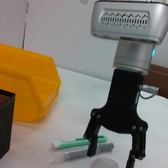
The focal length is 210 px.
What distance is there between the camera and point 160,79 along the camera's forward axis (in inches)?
98.04

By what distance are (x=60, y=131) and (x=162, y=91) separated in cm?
226.8

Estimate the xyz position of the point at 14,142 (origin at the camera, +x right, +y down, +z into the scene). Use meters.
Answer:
(-0.128, 0.108, 0.400)

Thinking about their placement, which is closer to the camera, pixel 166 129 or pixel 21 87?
pixel 21 87

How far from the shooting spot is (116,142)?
46.7cm

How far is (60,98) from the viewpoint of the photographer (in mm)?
606

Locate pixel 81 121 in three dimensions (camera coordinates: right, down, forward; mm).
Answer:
(-6, 90, 516)

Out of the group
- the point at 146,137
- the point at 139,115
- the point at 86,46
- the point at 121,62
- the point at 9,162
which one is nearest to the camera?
the point at 121,62

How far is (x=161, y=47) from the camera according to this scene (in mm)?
2763

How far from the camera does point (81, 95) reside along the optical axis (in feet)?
2.137

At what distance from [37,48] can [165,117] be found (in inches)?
21.04

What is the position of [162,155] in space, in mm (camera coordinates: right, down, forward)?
(171, 156, 463)

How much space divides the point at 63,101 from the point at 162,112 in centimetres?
32.0

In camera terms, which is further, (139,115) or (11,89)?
(139,115)

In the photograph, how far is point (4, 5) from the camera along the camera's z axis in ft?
2.179

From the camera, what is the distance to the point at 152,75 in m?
2.487

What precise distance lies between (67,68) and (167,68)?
2195 mm

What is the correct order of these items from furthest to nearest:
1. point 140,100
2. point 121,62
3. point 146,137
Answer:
point 140,100 > point 146,137 > point 121,62

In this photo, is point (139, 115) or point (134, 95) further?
point (139, 115)

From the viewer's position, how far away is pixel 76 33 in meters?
0.808

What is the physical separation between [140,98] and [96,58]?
0.231m

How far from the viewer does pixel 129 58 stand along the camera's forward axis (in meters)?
0.286

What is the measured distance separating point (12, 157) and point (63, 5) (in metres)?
0.585
